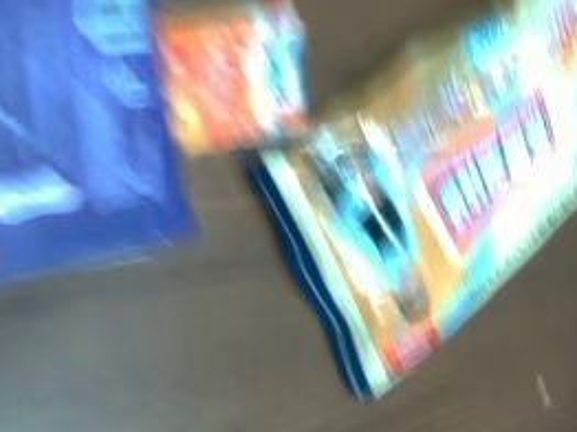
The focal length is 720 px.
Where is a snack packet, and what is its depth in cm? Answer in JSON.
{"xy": [441, 170], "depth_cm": 33.9}
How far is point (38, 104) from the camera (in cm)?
23.2
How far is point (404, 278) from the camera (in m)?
0.33
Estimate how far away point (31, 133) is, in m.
0.23
